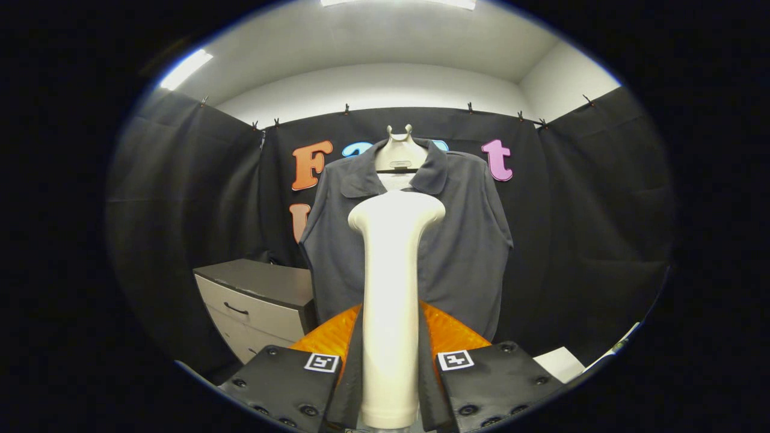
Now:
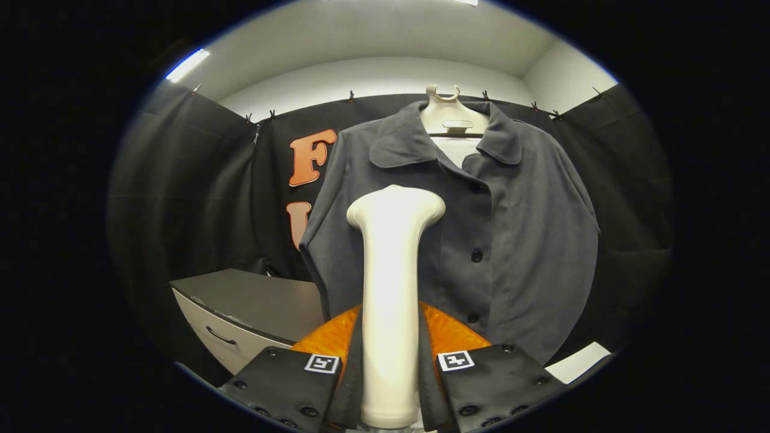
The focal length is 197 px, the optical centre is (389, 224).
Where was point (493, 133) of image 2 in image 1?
[423, 170]
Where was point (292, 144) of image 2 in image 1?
[294, 152]
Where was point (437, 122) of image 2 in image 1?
[388, 161]
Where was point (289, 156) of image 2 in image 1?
[291, 163]
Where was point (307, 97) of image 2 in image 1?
[308, 107]
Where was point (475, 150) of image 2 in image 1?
[408, 185]
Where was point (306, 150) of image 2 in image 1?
[306, 158]
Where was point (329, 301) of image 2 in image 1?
[314, 274]
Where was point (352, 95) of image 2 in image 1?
[348, 108]
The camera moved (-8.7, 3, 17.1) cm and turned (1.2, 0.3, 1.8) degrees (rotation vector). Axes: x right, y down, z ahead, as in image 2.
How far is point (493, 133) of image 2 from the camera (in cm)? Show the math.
In image 1: (423, 170)
Lens distortion: too large to triangulate
Estimated depth ~ 23.4 cm
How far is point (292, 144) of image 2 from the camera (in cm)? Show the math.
In image 1: (294, 152)
Lens distortion: too large to triangulate
Estimated depth ~ 96.0 cm
